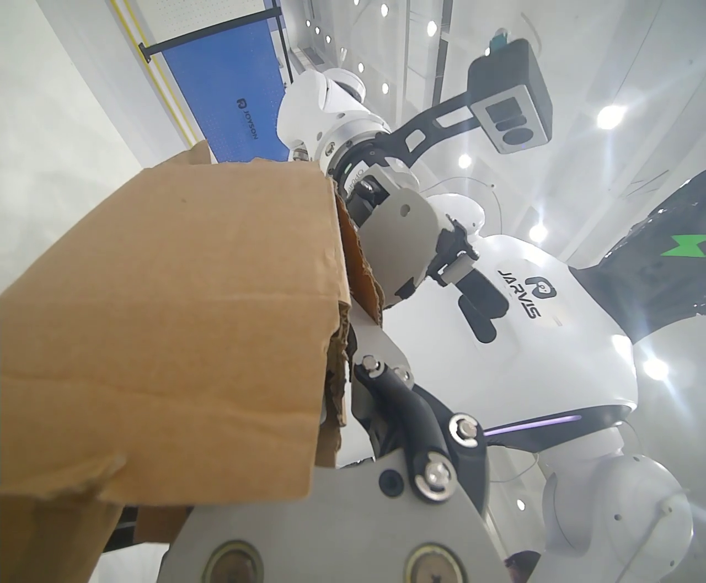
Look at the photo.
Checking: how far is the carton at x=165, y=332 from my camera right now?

about 2.4 in

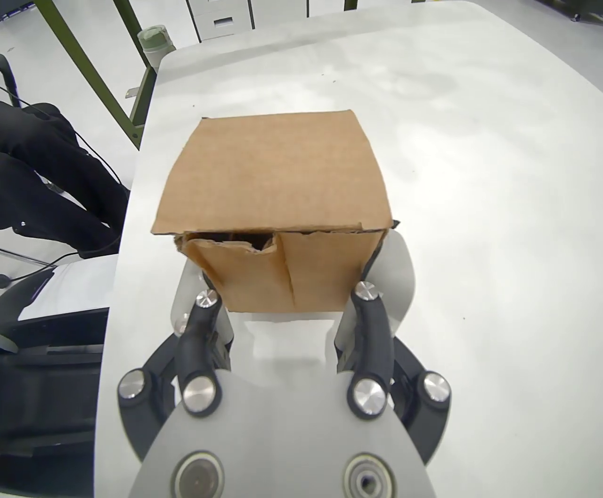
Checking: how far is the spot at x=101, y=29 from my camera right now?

about 88.9 in

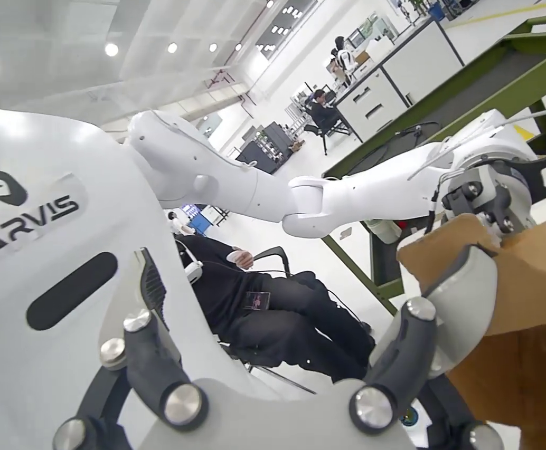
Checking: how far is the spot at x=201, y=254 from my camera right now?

about 46.0 in

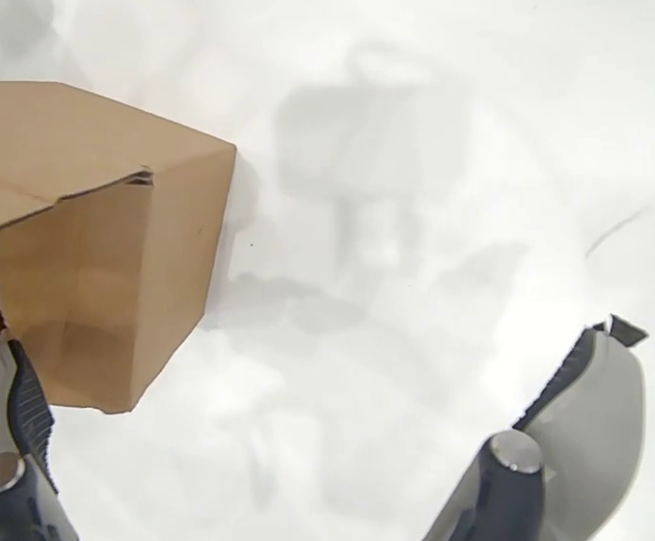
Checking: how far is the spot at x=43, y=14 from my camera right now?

about 6.9 in

